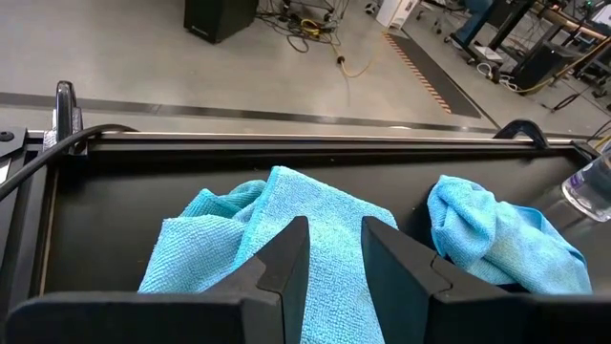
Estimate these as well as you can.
Find the distance between the surface at (325, 34) and the camera.
A) 4.37 metres
B) 2.86 metres
Answer: B
which one is more distant the surface at (366, 64) or the surface at (102, 25)
A) the surface at (366, 64)
B) the surface at (102, 25)
Answer: A
I need the actual distance from the surface at (253, 61) to the surface at (388, 107), not the on-screen one.
A) 1.83 metres
B) 1.04 metres
C) 5.60 metres
D) 3.20 metres
Answer: B
Please report the distance between the lens and the surface at (388, 107).
A) 4.22 metres
B) 2.35 metres
C) 1.31 metres
Answer: B
What's the camera depth reading for the surface at (253, 61)?
A) 2.10 metres
B) 3.99 metres
Answer: A
How much distance lies between the surface at (325, 34) and the surface at (201, 32), point to point?
A) 3.46 metres
B) 1.25 metres
C) 2.08 metres
Answer: B
Let me know the depth of the surface at (213, 75).
A) 1.12 metres
B) 3.00 metres
C) 1.84 metres
D) 0.69 metres
Answer: C
